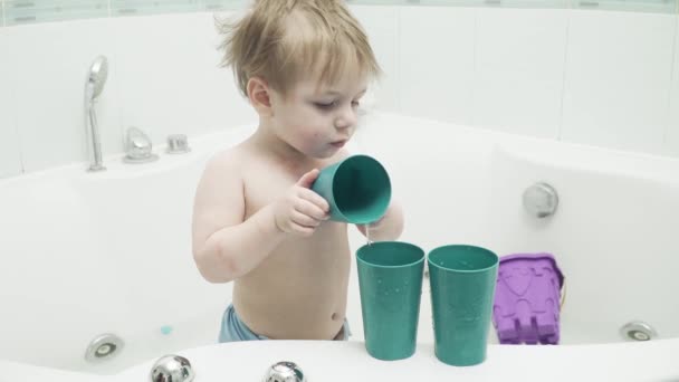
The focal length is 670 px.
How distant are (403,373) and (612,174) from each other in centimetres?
82

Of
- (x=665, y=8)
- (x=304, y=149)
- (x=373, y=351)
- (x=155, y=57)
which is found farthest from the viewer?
(x=155, y=57)

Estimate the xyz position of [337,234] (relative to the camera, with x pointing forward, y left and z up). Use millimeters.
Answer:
(953, 2, -61)

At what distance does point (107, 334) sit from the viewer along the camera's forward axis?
1332 millimetres

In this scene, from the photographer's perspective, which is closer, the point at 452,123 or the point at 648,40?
the point at 648,40

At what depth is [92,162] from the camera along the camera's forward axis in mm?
1370

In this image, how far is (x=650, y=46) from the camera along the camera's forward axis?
4.14 feet

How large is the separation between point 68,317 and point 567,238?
1000 mm

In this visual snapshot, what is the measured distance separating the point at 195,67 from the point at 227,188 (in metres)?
0.77

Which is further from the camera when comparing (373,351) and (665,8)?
(665,8)

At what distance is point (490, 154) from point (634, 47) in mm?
366

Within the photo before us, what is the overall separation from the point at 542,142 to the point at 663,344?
83 cm

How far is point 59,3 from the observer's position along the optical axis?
1.30 m

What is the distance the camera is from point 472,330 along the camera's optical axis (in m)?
0.64

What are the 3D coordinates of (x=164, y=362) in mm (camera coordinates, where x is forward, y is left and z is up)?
(633, 165, -162)

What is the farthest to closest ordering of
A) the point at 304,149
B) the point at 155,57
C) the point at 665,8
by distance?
the point at 155,57
the point at 665,8
the point at 304,149

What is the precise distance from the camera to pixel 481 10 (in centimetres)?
149

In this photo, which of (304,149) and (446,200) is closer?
(304,149)

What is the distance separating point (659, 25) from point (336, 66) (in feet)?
2.51

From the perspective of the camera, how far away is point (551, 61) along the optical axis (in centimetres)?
141

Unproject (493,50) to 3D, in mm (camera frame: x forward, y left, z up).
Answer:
(1498, -344, 314)

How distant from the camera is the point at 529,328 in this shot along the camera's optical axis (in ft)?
4.06

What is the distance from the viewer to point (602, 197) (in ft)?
4.33
